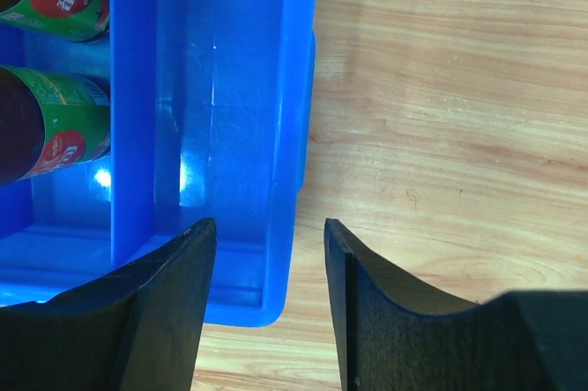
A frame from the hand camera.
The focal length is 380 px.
Q1. How far sideways must you move the gripper to be aligned with the blue divided bin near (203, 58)? Answer in a sentence.
A1. The left/right gap between the gripper fingers and the blue divided bin measures 0.044 meters to the left.

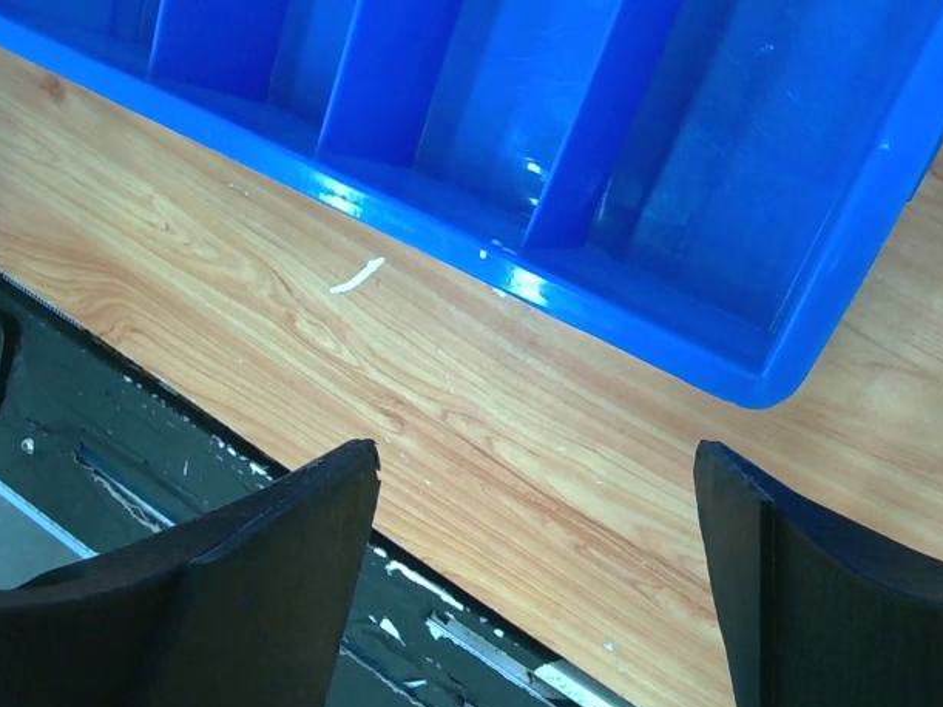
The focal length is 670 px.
Q2. How far sideways must you move the gripper to be aligned with the blue bin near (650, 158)? Answer in a sentence.
A2. The left/right gap between the gripper fingers and the blue bin measures 0.039 meters to the right.

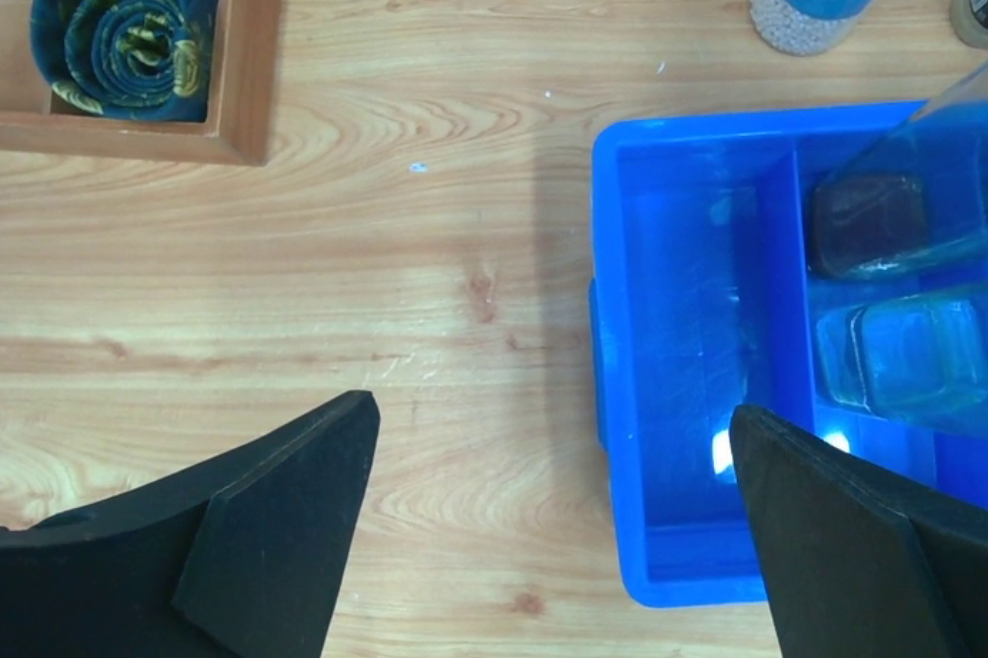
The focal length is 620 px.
Q3. How far sideways must you move the gripper to be aligned with the blue divided bin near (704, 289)? Answer in a sentence.
A3. The left/right gap between the gripper fingers and the blue divided bin measures 0.079 meters to the right.

